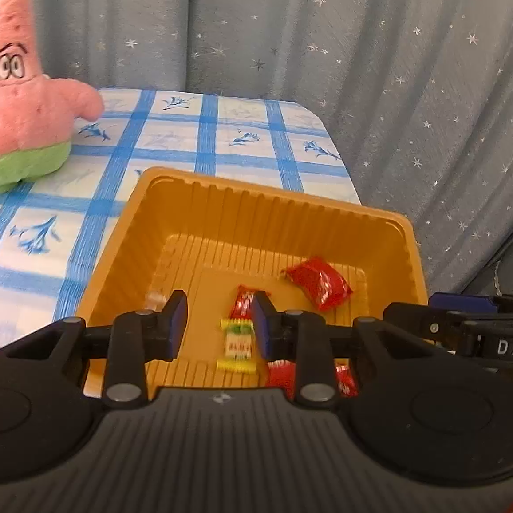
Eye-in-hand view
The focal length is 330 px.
Prompt: In the image, is the pink plush at column 6, row 107 up or down from the red candy at column 322, row 283?
Response: up

Prompt: Measured against the red candy at column 322, row 283, does the pink plush at column 6, row 107 sit left or right in the frame?
Response: left

Prompt: Does the red candy at column 322, row 283 have a width above 6cm?
Response: no

